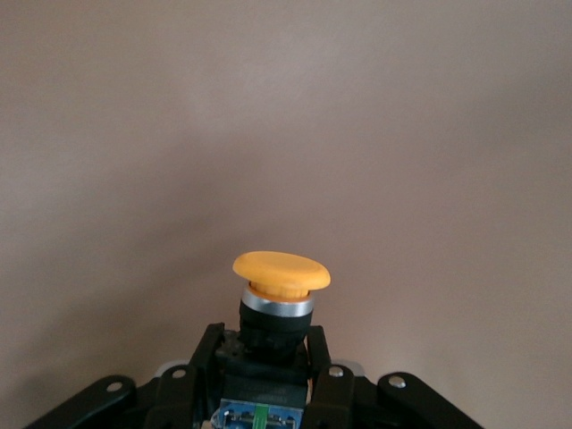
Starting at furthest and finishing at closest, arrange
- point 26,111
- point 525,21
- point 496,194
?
1. point 496,194
2. point 525,21
3. point 26,111

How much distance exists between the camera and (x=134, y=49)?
403 millimetres

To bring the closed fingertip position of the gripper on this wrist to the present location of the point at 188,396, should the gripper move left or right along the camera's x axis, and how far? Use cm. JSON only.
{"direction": "left", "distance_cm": 1.9}

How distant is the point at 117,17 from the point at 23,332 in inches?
17.46

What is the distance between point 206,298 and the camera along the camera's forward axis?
1.657 ft

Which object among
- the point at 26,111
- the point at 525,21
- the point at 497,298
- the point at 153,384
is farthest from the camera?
the point at 497,298

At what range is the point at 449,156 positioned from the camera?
0.483 metres

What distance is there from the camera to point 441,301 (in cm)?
55.3

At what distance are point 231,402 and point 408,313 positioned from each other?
0.484 m

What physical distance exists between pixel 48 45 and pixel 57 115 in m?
0.078

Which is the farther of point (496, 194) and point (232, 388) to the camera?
point (496, 194)

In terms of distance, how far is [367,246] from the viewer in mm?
510

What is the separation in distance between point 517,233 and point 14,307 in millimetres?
744

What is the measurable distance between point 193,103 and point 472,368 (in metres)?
0.625

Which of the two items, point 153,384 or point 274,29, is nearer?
point 153,384

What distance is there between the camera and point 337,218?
49.2 centimetres

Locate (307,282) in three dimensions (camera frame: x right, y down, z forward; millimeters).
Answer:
(8, 27, 138)

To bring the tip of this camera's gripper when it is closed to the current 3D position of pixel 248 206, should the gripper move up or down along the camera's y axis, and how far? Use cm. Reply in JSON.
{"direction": "up", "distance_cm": 7.2}

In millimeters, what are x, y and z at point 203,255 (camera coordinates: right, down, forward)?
(-119, 55, 485)

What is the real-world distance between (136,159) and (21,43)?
172 mm

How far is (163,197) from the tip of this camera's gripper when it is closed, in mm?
341

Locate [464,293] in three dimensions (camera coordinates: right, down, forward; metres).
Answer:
(0.284, 0.125, 0.553)

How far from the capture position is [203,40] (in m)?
0.408

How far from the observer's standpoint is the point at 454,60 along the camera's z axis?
44.7 cm

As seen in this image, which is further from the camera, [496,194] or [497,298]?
[497,298]

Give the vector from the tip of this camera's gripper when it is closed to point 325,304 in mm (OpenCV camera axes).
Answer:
(68, 76, 367)

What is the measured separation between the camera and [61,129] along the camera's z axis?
419 millimetres
